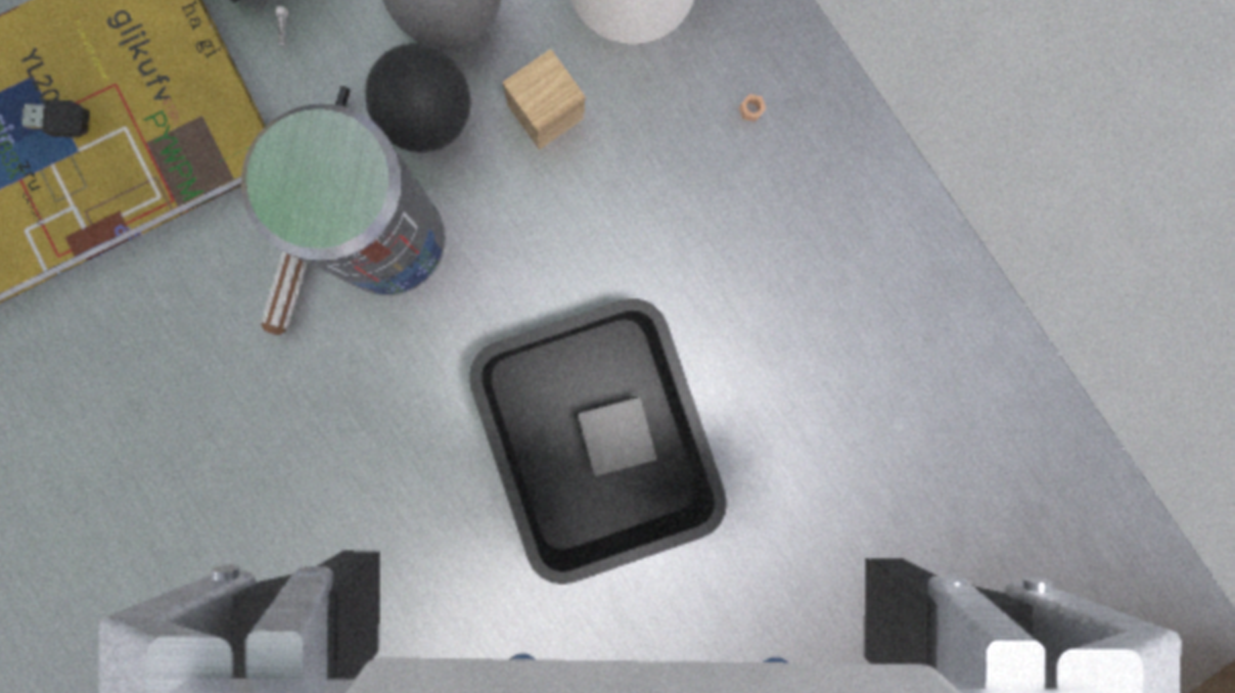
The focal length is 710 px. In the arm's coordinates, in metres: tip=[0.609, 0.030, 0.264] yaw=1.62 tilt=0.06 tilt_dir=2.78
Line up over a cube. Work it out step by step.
Cube: at (616, 436)
Going straight down, the gripper lands at: (584, 468)
Gap right in the image ≈ 0.015 m
Gap up in the image ≈ 0.020 m
Image right, in the arm's axes = (cos(yaw), sin(yaw)) = (cos(1.62), sin(1.62)) = (-0.049, 0.999)
Image up, in the arm's axes = (-sin(yaw), cos(yaw)) = (-0.999, -0.049)
Move = gap right × image right + gap up × image up = 0.015 × (-0.049, 0.999) + 0.020 × (-0.999, -0.049) = (-0.021, 0.014) m
Target = tip + move = (0.609, 0.030) + (-0.021, 0.014) = (0.588, 0.044) m
Length of the move = √((-0.021)² + 0.014²) = 0.025 m
Lined up already (within 0.02 m)? 0.025 ≥ 0.02, so no
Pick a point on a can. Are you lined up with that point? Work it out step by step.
Can: at (342, 199)
Going straight down, the gripper lands at: (584, 468)
Gap right in the image ≈ -0.106 m
Gap up in the image ≈ 0.121 m
Image right, in the arm's axes = (cos(yaw), sin(yaw)) = (cos(1.62), sin(1.62)) = (-0.049, 0.999)
Image up, in the arm's axes = (-sin(yaw), cos(yaw)) = (-0.999, -0.049)
Move = gap right × image right + gap up × image up = -0.106 × (-0.049, 0.999) + 0.121 × (-0.999, -0.049) = (-0.116, -0.112) m
Target = tip + move = (0.609, 0.030) + (-0.116, -0.112) = (0.493, -0.082) m
Length of the move = √((-0.116)² + (-0.112)²) = 0.161 m
Lined up (within 0.02 m)? 0.161 ≥ 0.02, so no
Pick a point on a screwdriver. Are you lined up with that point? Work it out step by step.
Screwdriver: at (289, 276)
Going straight down, the gripper lands at: (584, 468)
Gap right in the image ≈ -0.168 m
Gap up in the image ≈ 0.104 m
Image right, in the arm's axes = (cos(yaw), sin(yaw)) = (cos(1.62), sin(1.62)) = (-0.049, 0.999)
Image up, in the arm's axes = (-sin(yaw), cos(yaw)) = (-0.999, -0.049)
Move = gap right × image right + gap up × image up = -0.168 × (-0.049, 0.999) + 0.104 × (-0.999, -0.049) = (-0.096, -0.173) m
Target = tip + move = (0.609, 0.030) + (-0.096, -0.173) = (0.513, -0.143) m
Length of the move = √((-0.096)² + (-0.173)²) = 0.198 m
Lined up (within 0.02 m)? 0.198 ≥ 0.02, so no
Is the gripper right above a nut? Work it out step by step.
Nut: at (751, 101)
Going straight down, the gripper lands at: (584, 468)
Gap right in the image ≈ 0.094 m
Gap up in the image ≈ 0.217 m
Image right, in the arm's axes = (cos(yaw), sin(yaw)) = (cos(1.62), sin(1.62)) = (-0.049, 0.999)
Image up, in the arm's axes = (-sin(yaw), cos(yaw)) = (-0.999, -0.049)
Move = gap right × image right + gap up × image up = 0.094 × (-0.049, 0.999) + 0.217 × (-0.999, -0.049) = (-0.221, 0.083) m
Target = tip + move = (0.609, 0.030) + (-0.221, 0.083) = (0.388, 0.113) m
Length of the move = √((-0.221)² + 0.083²) = 0.236 m
Lined up (within 0.02 m)? 0.236 ≥ 0.02, so no
